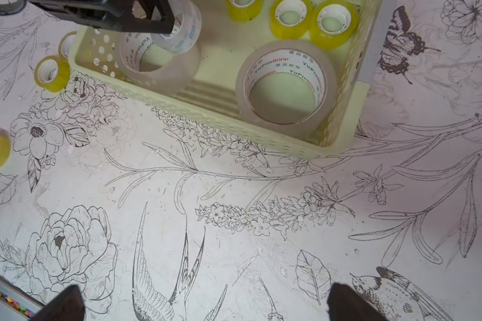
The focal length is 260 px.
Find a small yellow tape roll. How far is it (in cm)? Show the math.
Position in the image: (52, 72)
Edge pixels: (35, 68), (68, 79)
Apparent span = sqrt((68 - 35)^2 + (79 - 68)^2) = 35 px
Actual span: about 5.3 cm
Distance from the camera = focal length * actual span / apparent span = 260 * 5.3 / 35 = 39.4 cm
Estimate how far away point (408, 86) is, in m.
0.279
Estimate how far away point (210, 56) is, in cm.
33.5
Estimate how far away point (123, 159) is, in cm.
33.8
